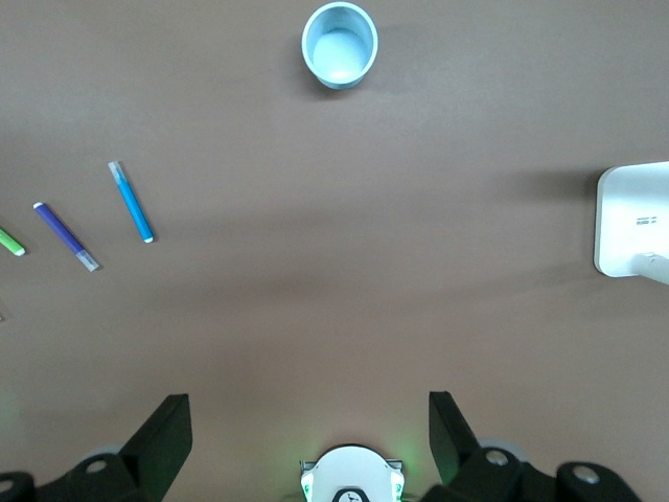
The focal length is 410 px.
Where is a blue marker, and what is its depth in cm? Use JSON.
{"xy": [115, 166], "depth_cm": 61.3}
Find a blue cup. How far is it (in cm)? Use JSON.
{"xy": [340, 37], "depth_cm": 55.8}
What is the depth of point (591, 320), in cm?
65.4
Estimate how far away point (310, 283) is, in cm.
65.6
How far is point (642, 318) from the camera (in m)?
0.65
